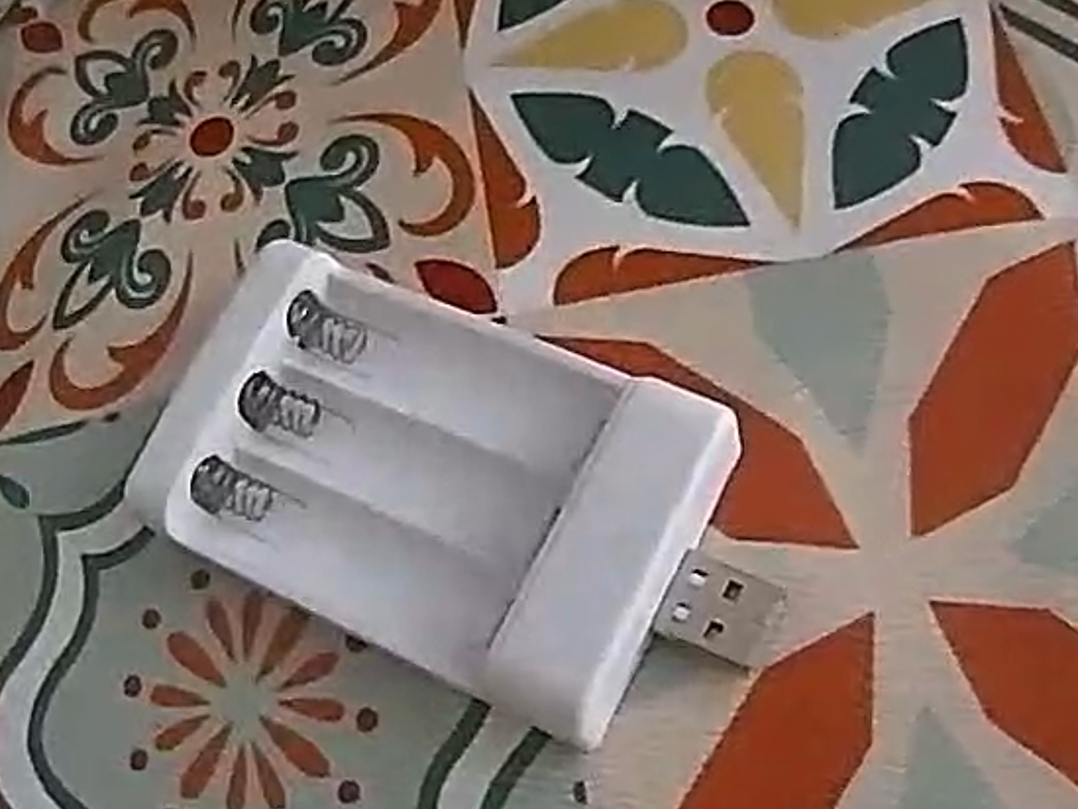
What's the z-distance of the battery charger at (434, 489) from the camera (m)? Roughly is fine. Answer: 0.17 m
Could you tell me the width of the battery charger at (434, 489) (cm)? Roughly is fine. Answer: 5 cm
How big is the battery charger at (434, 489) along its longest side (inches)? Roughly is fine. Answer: 4 in
